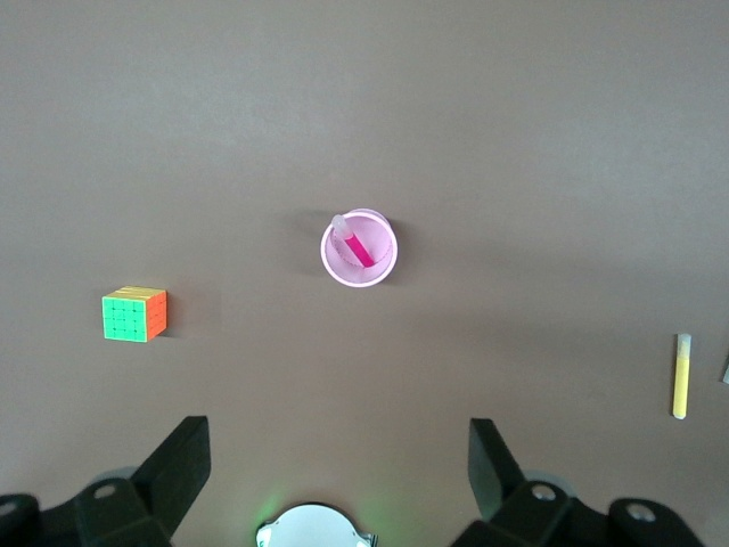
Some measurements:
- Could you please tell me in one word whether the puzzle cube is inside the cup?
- No
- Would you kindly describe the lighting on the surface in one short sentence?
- The lighting is soft and somewhat dim, with diffuse shadows around the objects.
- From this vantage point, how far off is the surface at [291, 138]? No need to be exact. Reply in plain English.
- Estimated at 588 millimeters.
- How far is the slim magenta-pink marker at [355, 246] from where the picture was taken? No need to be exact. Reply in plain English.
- Around 551 millimeters.
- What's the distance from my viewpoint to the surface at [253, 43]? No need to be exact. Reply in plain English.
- 564 millimeters or so.
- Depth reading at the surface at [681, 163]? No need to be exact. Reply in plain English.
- It's roughly 577 millimeters from the lens.
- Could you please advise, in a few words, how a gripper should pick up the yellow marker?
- Pinch it across its narrow width
